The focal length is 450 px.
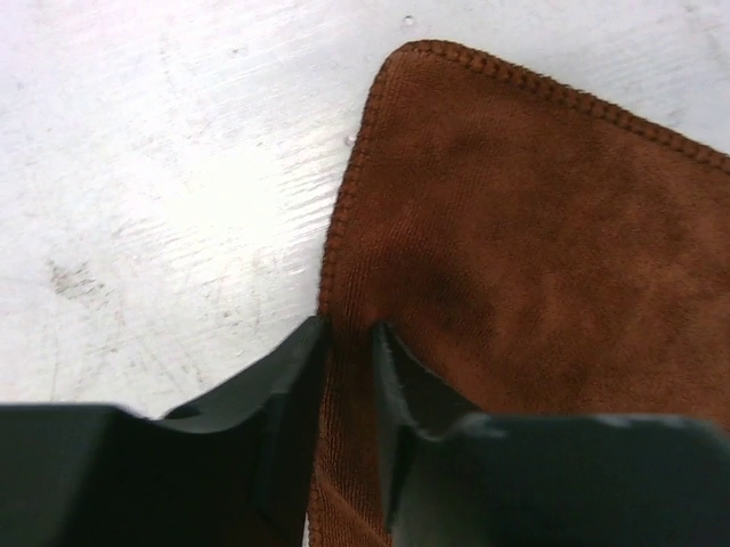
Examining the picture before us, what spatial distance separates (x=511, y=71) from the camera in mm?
131

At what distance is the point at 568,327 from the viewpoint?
0.15 metres

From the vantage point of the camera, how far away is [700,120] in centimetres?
13.6

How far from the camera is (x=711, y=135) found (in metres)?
0.14

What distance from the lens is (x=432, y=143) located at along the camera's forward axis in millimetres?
137

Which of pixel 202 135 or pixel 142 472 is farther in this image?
pixel 202 135

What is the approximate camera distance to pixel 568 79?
0.14 metres

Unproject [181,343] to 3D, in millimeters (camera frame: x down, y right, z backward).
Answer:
(23, -64, -159)

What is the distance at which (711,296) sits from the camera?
0.463ft

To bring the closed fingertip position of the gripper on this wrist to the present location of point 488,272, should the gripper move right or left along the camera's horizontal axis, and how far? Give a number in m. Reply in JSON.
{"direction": "right", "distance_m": 0.045}

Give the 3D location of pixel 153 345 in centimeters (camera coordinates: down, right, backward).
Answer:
(2.4, -7.5, -16.0)

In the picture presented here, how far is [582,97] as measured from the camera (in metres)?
0.13

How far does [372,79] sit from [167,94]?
66mm

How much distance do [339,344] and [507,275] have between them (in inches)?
2.31

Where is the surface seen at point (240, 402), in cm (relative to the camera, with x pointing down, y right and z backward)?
(2.2, -2.2, -8.0)

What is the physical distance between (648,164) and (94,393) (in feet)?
0.67

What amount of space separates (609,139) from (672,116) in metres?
0.02

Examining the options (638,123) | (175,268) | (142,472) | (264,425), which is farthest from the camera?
(175,268)

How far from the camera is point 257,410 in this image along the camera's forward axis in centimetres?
7.3

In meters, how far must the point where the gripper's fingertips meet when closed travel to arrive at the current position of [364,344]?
0.007

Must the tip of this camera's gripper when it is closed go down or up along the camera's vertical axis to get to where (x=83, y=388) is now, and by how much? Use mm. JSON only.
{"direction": "down", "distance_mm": 23}

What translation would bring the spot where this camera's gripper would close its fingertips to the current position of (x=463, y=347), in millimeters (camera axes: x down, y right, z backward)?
(6, 38, 1)

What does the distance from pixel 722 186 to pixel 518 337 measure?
7.6 centimetres

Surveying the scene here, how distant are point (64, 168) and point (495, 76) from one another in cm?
14.2

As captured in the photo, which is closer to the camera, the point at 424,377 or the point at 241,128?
the point at 424,377

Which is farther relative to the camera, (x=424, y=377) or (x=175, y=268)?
(x=175, y=268)

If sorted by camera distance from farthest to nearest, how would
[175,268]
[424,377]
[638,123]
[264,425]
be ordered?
[175,268] > [638,123] > [424,377] > [264,425]
